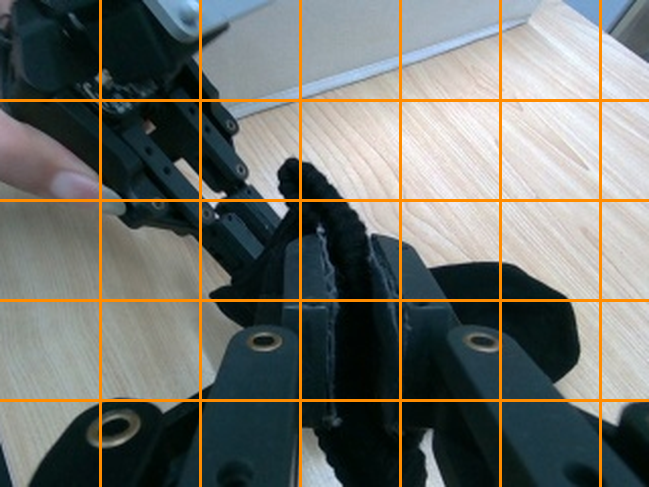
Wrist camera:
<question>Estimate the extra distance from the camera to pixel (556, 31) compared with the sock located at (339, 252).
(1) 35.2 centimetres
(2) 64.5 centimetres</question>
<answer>(1) 35.2 centimetres</answer>
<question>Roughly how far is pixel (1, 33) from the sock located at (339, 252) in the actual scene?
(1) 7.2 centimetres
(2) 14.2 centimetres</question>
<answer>(2) 14.2 centimetres</answer>
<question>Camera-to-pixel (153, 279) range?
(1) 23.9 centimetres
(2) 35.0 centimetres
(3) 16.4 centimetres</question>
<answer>(1) 23.9 centimetres</answer>
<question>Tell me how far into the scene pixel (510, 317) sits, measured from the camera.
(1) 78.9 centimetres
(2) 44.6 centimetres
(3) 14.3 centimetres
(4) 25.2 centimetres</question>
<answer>(4) 25.2 centimetres</answer>
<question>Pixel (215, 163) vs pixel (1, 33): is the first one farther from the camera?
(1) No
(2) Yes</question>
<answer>(2) Yes</answer>
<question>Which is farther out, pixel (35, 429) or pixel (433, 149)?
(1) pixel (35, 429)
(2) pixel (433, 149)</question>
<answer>(2) pixel (433, 149)</answer>
